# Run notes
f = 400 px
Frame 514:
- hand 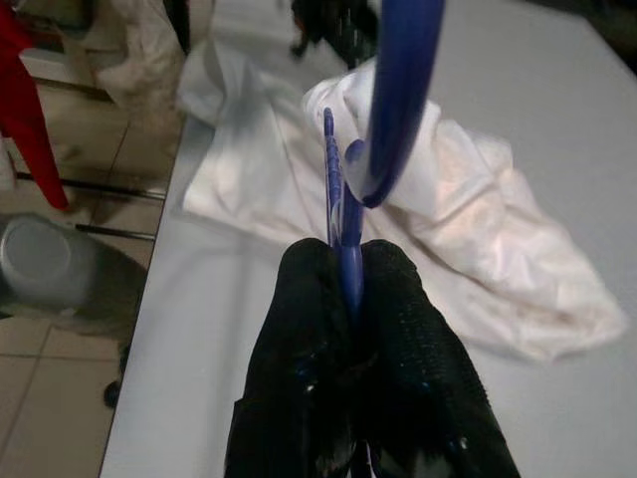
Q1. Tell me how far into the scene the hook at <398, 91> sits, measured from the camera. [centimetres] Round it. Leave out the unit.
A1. 6

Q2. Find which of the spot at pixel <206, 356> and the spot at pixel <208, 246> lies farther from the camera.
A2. spot at pixel <208, 246>

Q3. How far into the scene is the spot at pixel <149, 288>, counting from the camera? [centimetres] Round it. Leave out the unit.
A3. 26

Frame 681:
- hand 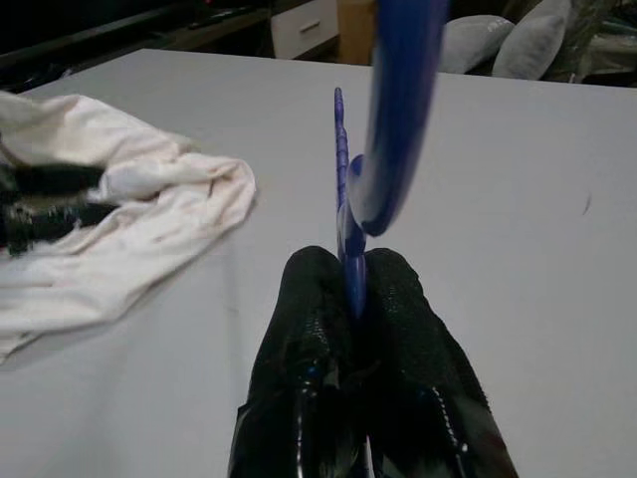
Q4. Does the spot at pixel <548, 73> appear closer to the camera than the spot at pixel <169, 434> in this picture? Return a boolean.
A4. False

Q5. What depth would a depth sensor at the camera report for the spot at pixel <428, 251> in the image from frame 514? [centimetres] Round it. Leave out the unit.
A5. 32

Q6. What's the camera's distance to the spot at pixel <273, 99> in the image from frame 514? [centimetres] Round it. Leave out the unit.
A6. 38

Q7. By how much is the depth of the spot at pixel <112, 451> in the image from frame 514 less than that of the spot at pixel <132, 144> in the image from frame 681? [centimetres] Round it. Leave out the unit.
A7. 18

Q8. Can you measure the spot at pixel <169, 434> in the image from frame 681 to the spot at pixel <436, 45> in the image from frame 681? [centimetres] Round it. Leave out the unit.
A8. 21

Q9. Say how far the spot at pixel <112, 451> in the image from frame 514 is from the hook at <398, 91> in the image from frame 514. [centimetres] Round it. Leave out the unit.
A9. 23

